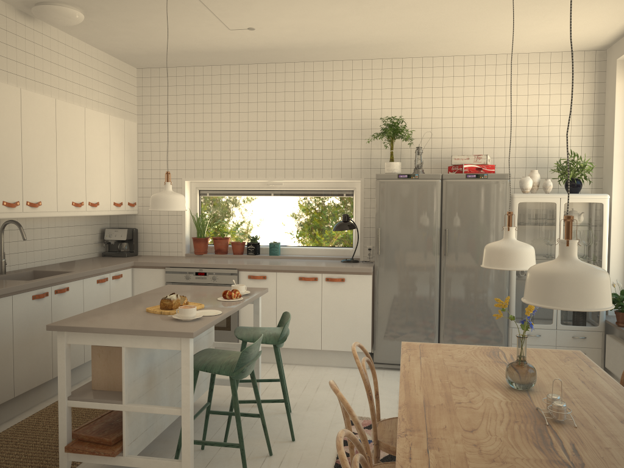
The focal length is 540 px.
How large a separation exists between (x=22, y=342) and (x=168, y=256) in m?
2.07

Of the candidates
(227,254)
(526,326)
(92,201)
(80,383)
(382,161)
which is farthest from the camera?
(227,254)

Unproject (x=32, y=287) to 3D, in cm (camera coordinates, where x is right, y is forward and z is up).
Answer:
(-195, 377, -40)

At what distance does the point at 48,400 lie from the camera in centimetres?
407

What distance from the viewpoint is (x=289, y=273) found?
492cm

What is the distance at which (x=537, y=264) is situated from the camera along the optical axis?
148 cm

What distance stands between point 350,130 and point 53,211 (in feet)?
9.07

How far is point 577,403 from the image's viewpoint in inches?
78.8

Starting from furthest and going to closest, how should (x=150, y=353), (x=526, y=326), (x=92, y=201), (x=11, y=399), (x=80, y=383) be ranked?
(x=92, y=201), (x=80, y=383), (x=11, y=399), (x=150, y=353), (x=526, y=326)

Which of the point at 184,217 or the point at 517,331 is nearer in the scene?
the point at 517,331

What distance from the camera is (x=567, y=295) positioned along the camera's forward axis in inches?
54.0

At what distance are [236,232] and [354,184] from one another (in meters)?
1.36

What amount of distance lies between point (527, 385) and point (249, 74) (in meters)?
4.27

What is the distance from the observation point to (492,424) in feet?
5.91

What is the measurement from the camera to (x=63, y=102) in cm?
448

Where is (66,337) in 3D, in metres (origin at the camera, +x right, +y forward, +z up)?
(-1.26, 2.79, -0.56)

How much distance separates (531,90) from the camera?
501 centimetres

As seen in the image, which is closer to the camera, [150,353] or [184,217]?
[150,353]

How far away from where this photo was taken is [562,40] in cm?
461

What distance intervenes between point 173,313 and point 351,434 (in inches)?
64.5

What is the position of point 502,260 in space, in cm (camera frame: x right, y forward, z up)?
(78, 223, -13)

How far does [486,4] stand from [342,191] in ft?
7.52

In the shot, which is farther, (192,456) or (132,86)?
(132,86)
